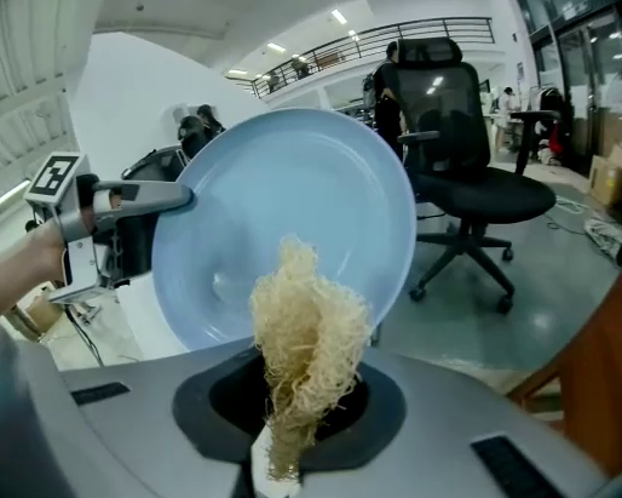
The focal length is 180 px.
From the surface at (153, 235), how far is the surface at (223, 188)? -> 10.2 cm
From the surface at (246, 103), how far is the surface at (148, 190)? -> 447.5 cm
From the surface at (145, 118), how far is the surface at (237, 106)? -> 192.5 cm
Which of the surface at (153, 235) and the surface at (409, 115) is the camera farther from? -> The surface at (409, 115)
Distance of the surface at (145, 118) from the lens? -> 160.8 cm
